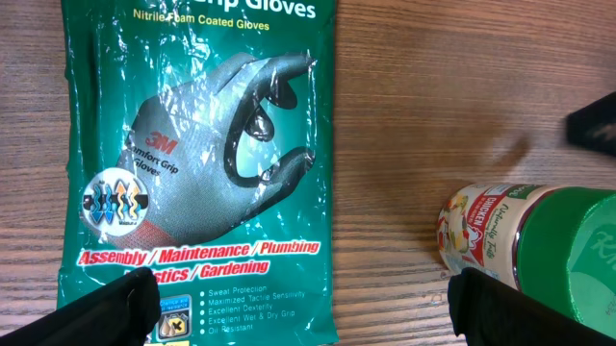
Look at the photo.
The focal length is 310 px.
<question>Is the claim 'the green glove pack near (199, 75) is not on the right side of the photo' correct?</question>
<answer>yes</answer>
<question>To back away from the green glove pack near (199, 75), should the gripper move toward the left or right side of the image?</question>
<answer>right</answer>
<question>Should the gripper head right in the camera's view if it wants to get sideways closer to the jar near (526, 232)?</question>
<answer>yes</answer>
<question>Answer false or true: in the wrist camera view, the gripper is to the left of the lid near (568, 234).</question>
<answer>true</answer>
